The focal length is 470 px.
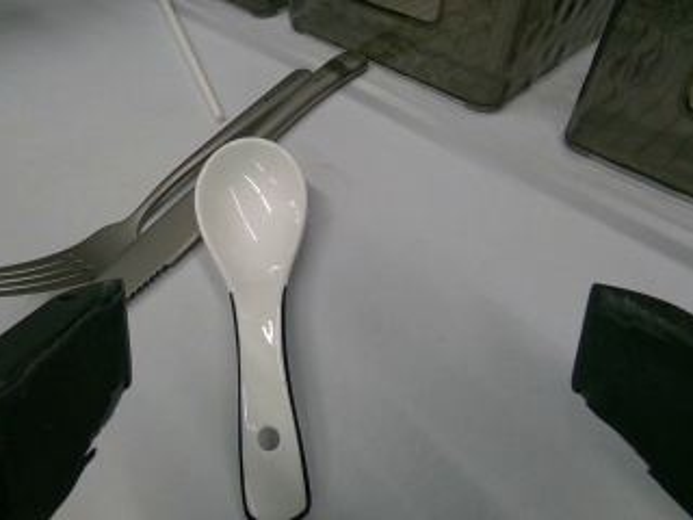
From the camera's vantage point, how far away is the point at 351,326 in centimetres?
15.6

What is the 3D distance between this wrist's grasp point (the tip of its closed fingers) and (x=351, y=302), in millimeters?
50

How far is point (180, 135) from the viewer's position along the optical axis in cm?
22.6

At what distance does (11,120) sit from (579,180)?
0.286 meters

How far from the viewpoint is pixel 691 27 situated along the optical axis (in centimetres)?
16.0

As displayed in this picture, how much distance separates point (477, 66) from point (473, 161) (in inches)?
1.82

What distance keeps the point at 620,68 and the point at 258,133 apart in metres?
0.147

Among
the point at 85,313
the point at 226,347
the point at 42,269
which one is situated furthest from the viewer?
the point at 42,269

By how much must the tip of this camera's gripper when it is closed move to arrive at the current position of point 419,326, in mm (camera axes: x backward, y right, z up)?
(-43, 25, -15)

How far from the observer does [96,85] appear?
262 millimetres

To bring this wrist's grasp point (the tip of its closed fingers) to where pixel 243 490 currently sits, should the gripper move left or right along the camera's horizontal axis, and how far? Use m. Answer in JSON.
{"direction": "left", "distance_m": 0.025}

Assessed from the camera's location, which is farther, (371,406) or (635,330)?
(371,406)

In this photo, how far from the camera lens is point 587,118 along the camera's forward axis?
7.86 inches

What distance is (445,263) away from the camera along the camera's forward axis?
172 mm

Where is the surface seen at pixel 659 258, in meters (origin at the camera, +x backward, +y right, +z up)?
(-0.171, 0.106, 0.000)

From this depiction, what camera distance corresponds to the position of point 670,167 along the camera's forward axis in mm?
189

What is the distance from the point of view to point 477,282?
0.166m

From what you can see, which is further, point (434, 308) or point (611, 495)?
point (434, 308)

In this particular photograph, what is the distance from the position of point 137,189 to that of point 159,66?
0.367 ft

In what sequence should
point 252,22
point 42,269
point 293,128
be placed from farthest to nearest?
point 252,22
point 293,128
point 42,269

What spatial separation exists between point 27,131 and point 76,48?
0.090 meters

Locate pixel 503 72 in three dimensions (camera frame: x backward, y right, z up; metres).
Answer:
(-0.215, 0.069, 0.083)

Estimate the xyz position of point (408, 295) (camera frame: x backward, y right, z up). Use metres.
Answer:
(-0.164, 0.021, -0.012)

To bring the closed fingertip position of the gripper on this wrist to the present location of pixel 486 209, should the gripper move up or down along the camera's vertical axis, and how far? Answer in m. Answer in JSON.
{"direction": "up", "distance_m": 0.026}

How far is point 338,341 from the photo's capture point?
6.01 inches

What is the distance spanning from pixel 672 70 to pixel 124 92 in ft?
0.831
